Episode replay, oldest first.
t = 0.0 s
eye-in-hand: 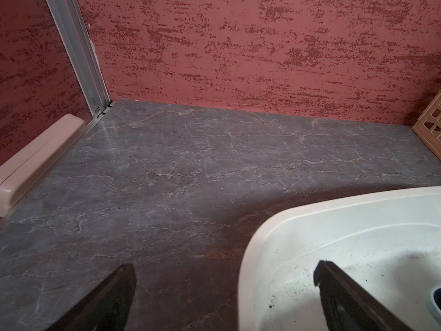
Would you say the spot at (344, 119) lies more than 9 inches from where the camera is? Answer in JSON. {"result": true}
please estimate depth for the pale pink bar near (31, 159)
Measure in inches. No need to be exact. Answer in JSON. {"result_in": 10}
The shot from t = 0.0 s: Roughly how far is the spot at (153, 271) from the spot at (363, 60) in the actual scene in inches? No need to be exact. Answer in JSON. {"result_in": 19}
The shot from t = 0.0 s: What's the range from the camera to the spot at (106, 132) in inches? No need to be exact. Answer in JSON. {"result_in": 13}
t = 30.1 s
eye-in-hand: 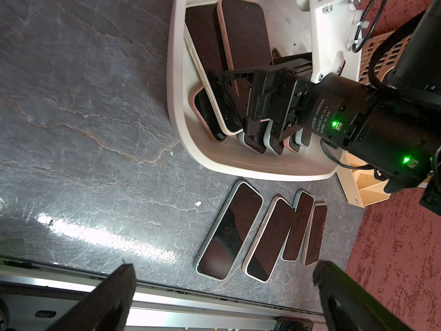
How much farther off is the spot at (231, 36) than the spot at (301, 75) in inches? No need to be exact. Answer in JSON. {"result_in": 3}
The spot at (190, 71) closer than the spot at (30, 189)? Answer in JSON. {"result": false}
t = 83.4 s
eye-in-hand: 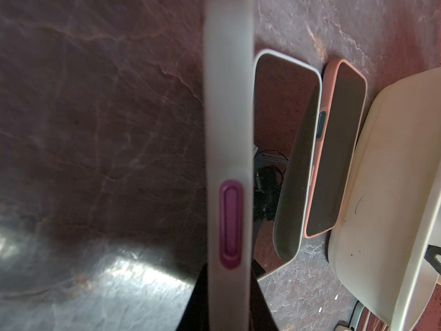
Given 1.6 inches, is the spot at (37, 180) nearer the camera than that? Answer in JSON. {"result": false}
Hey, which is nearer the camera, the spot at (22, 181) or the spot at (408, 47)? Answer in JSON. {"result": "spot at (22, 181)"}
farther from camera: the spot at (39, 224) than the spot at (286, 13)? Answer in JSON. {"result": false}
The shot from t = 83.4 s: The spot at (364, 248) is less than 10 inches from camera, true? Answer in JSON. {"result": true}
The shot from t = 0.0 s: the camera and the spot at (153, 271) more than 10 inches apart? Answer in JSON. {"result": false}
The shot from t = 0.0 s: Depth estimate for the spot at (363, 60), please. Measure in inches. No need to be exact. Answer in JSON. {"result_in": 14}
